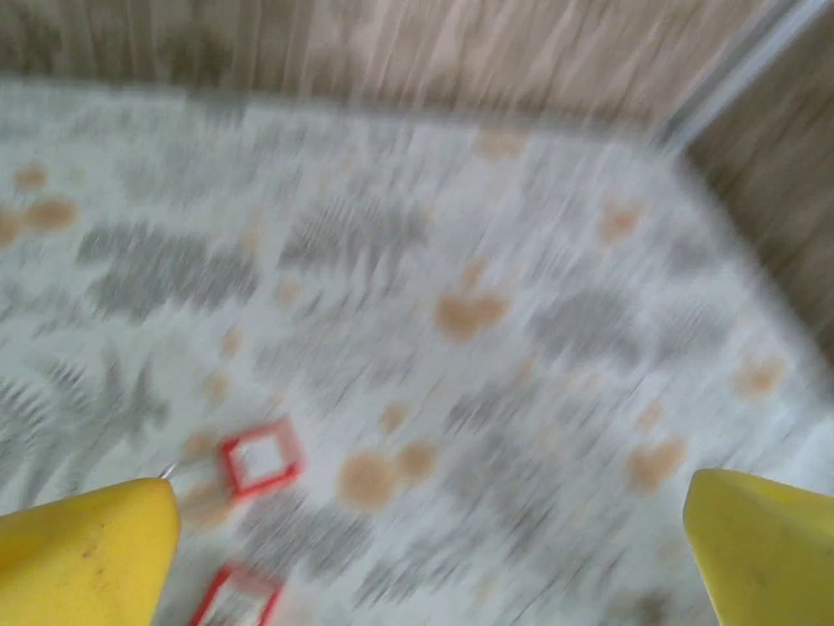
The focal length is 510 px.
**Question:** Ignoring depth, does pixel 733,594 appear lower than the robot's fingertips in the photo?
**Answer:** Yes.

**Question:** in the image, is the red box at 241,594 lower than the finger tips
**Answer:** Yes.

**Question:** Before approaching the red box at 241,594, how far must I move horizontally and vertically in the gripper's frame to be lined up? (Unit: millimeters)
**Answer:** Move the gripper 105 millimeters left and 198 millimeters down.

